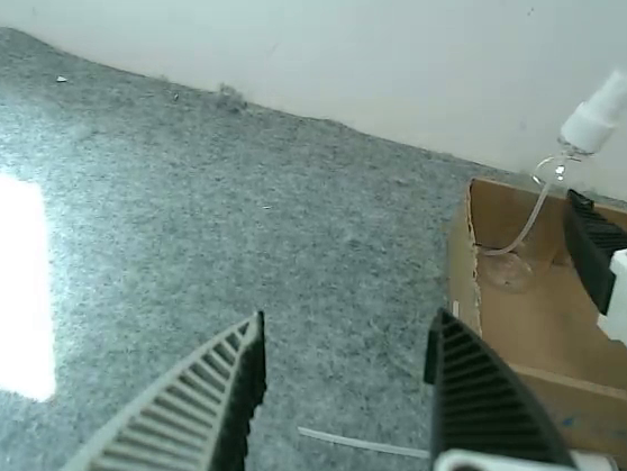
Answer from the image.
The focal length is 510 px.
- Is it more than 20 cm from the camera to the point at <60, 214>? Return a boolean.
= true
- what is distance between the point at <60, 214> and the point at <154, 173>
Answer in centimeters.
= 6.8
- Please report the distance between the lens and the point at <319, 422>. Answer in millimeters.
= 222
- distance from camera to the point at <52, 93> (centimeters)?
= 40.9
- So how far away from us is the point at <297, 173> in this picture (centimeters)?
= 37.3
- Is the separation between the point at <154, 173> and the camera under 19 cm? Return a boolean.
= false
